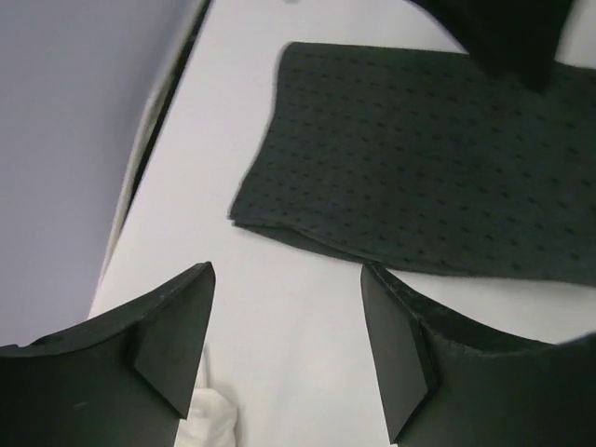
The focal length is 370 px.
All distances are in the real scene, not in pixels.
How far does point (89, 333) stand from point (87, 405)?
0.060ft

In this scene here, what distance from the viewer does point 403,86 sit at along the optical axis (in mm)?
364

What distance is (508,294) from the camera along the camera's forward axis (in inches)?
11.73

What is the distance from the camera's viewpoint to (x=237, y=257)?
18.02 inches

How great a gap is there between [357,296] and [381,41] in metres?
0.278

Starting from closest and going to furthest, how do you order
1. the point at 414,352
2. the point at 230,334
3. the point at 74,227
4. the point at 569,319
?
the point at 414,352 → the point at 569,319 → the point at 230,334 → the point at 74,227

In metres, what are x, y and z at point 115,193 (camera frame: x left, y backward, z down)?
(0.349, -0.680, -0.067)

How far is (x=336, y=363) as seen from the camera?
36.6 cm

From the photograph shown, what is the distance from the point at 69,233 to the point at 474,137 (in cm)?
64.4

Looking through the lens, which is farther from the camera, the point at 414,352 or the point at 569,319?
the point at 569,319

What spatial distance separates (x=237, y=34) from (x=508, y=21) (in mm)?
432

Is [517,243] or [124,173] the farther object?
[124,173]

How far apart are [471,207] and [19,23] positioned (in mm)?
634

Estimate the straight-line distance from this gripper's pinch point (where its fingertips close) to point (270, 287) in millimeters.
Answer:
280

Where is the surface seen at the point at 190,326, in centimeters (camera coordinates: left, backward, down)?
(3.6, -12.0, 3.2)

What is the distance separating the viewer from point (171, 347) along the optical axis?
10.2 centimetres

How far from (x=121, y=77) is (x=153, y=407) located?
688 mm

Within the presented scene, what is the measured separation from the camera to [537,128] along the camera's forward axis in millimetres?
295

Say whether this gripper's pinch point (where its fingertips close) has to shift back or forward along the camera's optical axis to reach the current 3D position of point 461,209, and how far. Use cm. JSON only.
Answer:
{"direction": "forward", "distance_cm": 16.6}

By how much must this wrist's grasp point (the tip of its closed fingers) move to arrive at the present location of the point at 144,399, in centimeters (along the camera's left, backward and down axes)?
(3.1, 6.5, 2.4)

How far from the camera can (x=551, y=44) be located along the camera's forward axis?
189 millimetres

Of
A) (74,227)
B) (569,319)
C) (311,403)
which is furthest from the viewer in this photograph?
(74,227)

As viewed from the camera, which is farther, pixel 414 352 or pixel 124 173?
pixel 124 173

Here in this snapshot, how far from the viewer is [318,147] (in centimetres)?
41.2

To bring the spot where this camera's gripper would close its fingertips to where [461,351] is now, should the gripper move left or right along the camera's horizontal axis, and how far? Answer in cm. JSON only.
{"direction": "right", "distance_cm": 3.2}

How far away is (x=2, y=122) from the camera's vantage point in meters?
0.519

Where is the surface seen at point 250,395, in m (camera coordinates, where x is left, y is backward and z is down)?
(0.057, -0.414, 0.190)
